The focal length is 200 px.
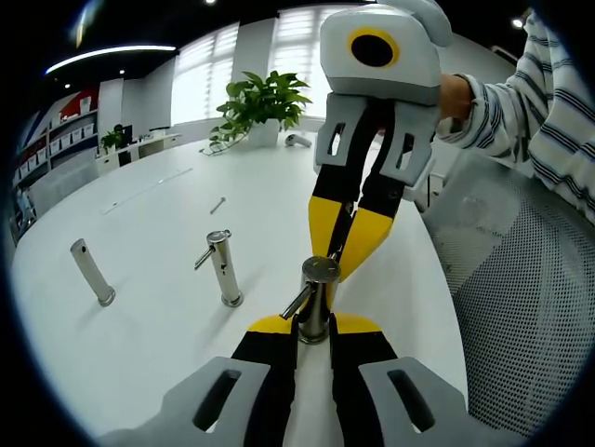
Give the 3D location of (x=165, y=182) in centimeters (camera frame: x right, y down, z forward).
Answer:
(-34.6, -10.9, 37.0)

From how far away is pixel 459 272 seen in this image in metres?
0.215

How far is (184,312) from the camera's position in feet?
0.404

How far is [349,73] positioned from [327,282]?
4.80 inches

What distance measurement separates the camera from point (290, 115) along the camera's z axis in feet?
2.449

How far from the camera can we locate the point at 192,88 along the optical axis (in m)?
2.402

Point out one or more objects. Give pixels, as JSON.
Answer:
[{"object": "cotter pin", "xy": [296, 303]}]

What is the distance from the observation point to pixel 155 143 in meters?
2.184

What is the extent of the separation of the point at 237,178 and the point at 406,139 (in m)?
0.372

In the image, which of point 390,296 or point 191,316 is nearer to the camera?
point 191,316

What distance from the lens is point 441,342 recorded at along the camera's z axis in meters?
0.115

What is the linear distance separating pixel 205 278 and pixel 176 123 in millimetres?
4218

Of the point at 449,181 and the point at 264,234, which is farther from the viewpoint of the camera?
the point at 449,181

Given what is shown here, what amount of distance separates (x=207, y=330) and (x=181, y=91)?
167.78 inches

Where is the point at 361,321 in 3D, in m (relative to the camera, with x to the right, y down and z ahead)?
(0.026, 0.047, 0.089)

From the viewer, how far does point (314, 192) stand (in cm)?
11.7

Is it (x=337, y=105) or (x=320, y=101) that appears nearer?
(x=337, y=105)

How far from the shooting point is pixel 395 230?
0.266 metres
